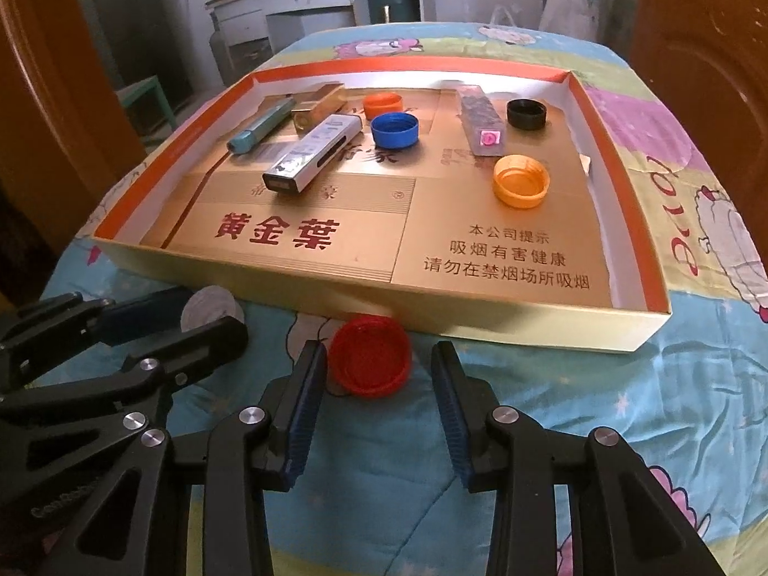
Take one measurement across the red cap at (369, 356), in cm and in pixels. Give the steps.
True size: about 3.2 cm
Edges: (369, 314), (369, 399)
Size in the image = 399 - 314 = 85 px
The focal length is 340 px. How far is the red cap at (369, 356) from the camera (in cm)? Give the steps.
Distance = focal length * true size / size in the image = 340 * 3.2 / 85 = 12.8 cm
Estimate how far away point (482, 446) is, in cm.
7.0
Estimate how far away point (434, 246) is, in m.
0.159
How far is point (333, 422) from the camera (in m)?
0.115
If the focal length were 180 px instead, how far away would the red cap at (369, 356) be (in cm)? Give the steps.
Distance = focal length * true size / size in the image = 180 * 3.2 / 85 = 6.8 cm
